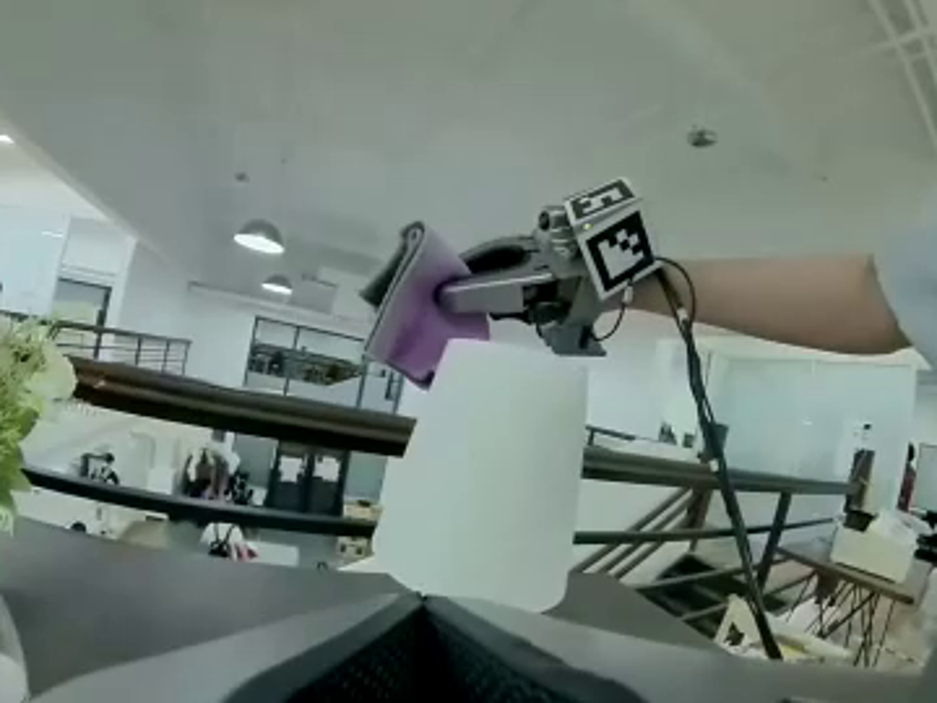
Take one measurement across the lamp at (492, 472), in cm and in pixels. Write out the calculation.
Actual size ≈ 12.5 cm
Opposite edges: (405, 458), (580, 487)
Apparent size = √((580 - 405)² + (487 - 458)²) = 177 px
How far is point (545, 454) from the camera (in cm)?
25.0
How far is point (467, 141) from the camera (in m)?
3.266
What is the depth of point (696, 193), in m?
3.136
